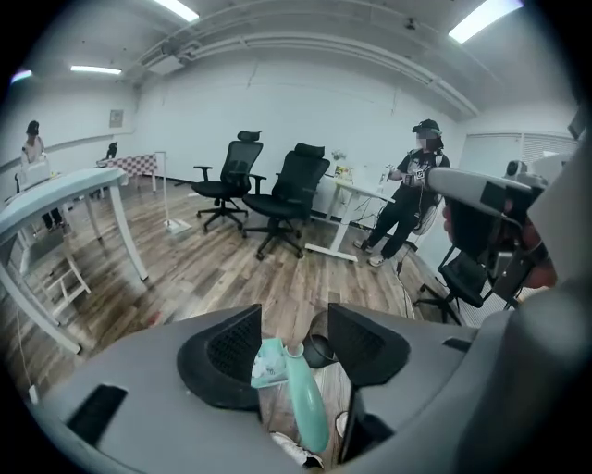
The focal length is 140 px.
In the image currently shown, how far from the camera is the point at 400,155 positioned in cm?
181.0

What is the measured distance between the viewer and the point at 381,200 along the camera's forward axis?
7.352 feet

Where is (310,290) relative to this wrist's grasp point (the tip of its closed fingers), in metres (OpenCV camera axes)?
(0.098, 0.356, 0.937)

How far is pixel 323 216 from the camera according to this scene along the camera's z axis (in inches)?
101.66

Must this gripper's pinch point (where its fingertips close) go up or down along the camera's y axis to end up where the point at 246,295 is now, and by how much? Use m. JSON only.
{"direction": "down", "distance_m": 0.341}

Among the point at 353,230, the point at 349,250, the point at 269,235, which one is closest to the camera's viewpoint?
the point at 269,235

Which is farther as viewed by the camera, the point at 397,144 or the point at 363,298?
the point at 397,144

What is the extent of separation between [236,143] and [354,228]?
7.754ft

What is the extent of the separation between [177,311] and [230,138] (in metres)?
2.841

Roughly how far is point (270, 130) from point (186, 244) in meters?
2.198

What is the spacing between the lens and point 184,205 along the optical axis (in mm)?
1774

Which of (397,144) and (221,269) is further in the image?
(397,144)

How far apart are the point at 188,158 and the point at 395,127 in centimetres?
414.2

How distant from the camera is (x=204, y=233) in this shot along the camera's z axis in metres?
1.343

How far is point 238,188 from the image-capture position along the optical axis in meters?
1.502

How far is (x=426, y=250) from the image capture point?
6.860 ft

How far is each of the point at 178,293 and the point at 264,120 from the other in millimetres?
2700

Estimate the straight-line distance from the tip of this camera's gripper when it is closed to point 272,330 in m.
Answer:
0.791

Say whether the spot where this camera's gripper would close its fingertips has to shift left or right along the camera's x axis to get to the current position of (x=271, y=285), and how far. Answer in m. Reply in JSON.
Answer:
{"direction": "left", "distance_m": 0.197}

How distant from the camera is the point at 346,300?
3.350 ft

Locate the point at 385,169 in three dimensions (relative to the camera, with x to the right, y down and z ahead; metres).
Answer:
(0.762, -0.588, 1.016)

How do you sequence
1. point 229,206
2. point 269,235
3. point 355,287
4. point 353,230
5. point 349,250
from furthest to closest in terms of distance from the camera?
1. point 353,230
2. point 229,206
3. point 349,250
4. point 269,235
5. point 355,287

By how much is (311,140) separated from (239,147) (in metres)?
1.182

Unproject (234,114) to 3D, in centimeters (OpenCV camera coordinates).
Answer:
(-114.4, -227.5, 193.7)

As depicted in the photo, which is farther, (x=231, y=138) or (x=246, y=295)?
(x=231, y=138)

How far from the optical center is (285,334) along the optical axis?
0.712m

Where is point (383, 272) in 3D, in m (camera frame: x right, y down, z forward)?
(1.017, 0.409, 1.461)
